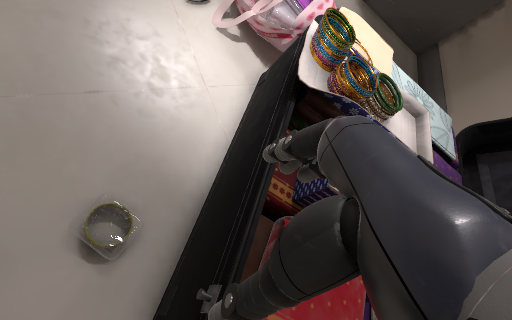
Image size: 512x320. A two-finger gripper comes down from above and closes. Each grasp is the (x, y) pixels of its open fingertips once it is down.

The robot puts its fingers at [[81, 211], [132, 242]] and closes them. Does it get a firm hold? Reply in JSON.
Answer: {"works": true}

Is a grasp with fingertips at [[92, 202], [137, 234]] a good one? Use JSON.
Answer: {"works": true}

